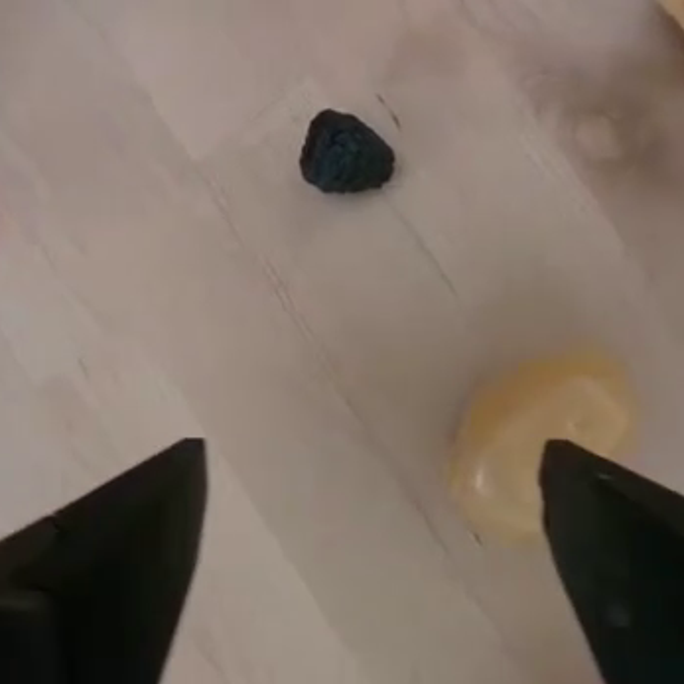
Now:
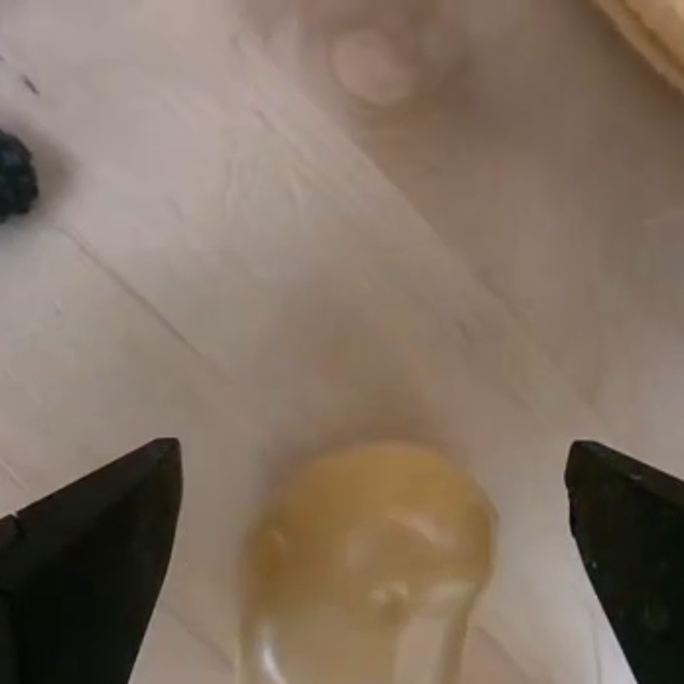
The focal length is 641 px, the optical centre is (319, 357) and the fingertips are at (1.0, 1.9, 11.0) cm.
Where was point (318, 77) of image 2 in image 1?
[565, 139]
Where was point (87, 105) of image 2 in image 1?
[426, 135]
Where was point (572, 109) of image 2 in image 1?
out of view
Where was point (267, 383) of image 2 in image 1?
[491, 320]
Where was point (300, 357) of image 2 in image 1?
[517, 306]
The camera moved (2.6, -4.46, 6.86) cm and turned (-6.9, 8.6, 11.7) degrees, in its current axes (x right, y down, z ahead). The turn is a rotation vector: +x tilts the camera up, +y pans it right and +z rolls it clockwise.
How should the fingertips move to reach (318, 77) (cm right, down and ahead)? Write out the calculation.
Same point in image 1: (565, 139)
Lens distortion: small
Without the rotation = (565, 139) rotated by (6.9, -8.6, -11.7) degrees = (414, 23)
Disparity in x = 414 − 318 = 96 px
Pixels from centre = 414 − 319 = 95 px
Depth = (focal length × move right − pixels from centre × move ahead) / disparity = (641 × 2.6 − 95 × 6.86) / 96 = (1666.6 − 651.7) / 96 = 1014.9 / 96 = 10.6 cm
Right of the camera = (x − centre x) × depth / focal length = (318 − 319) × 10.6 / 641 = 0.0 cm
Down from the camera = (y − centre y) × depth / focal length = (77 − 357) × 10.6 / 641 = -4.6 cm
From the fingertips = (right, down, depth) − fingertips = (0.0, -4.6, 10.6) − (1.0, 1.9, 11.0) = (-1.0, -6.5, -0.4) cm
Between the fingers? no
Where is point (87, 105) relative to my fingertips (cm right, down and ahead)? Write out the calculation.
Same point in image 1: (426, 135)
Lens distortion: small
Without the rotation = (426, 135) rotated by (6.9, -8.6, -11.7) degrees = (275, 39)
Disparity in x = 275 − 87 = 188 px
Pixels from centre = 275 − 319 = -44 px
Depth = (focal length × move right − pixels from centre × move ahead) / disparity = (641 × 2.6 − (-44) × 6.86) / 188 = (1666.6 − (-301.84)) / 188 = 1968.44 / 188 = 10.5 cm
Right of the camera = (x − centre x) × depth / focal length = (87 − 319) × 10.5 / 641 = -3.8 cm
Down from the camera = (y − centre y) × depth / focal length = (105 − 357) × 10.5 / 641 = -4.1 cm
From the fingertips = (right, down, depth) − fingertips = (-3.8, -4.1, 10.5) − (1.0, 1.9, 11.0) = (-4.8, -6.0, -0.5) cm
Between the fingers? no
